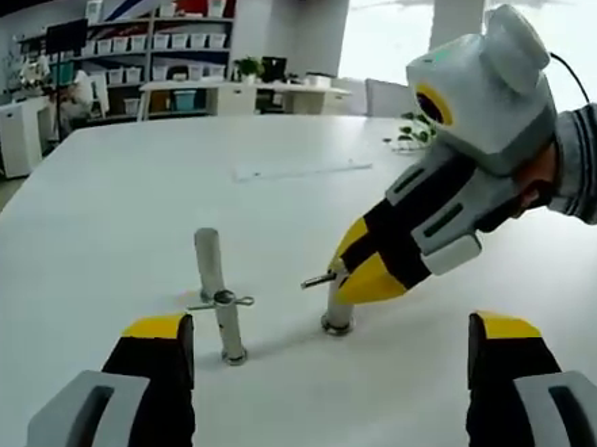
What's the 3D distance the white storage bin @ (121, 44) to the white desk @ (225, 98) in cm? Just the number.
296.0

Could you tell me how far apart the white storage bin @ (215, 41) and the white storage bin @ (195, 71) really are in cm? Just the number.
63.4

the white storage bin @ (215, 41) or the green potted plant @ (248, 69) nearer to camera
green potted plant

